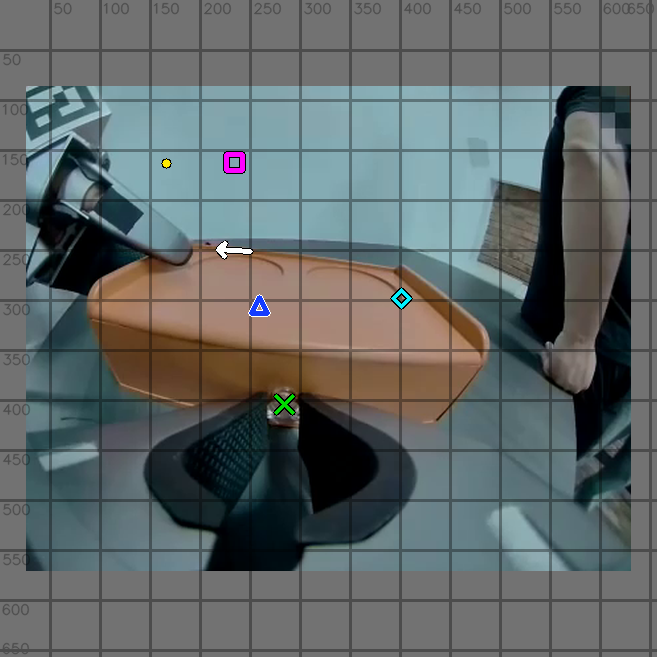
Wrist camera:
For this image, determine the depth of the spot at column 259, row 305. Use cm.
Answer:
11.3 centimeters
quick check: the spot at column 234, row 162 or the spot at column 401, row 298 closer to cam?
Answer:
The spot at column 401, row 298
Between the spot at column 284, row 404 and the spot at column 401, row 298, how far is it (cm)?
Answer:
11.8 centimeters
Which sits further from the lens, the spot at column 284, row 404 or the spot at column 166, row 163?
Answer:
The spot at column 166, row 163
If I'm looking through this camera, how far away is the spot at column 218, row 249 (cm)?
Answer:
16.0 centimeters
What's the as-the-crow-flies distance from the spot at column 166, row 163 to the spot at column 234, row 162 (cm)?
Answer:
18.6 centimeters
